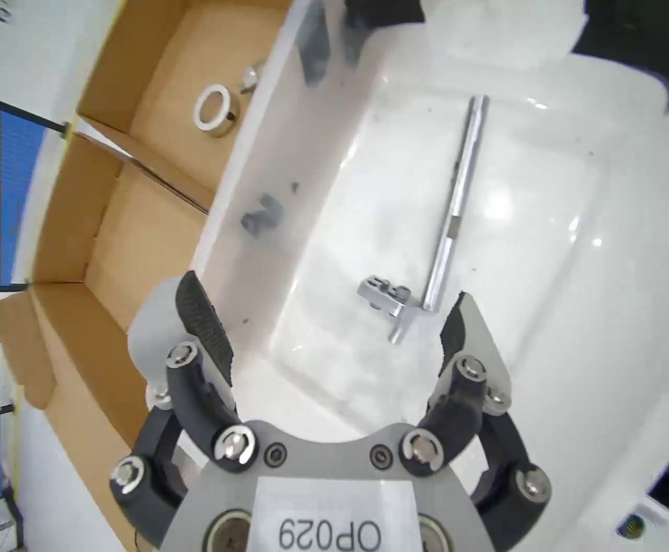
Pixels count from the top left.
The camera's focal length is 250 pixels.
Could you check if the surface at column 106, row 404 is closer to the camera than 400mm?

Yes.

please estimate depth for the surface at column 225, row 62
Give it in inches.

10.6in.

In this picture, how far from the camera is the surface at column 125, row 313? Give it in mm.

320mm.

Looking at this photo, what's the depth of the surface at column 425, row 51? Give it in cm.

18.6cm.

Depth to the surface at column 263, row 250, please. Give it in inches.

7.1in.

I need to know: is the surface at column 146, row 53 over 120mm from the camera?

Yes.

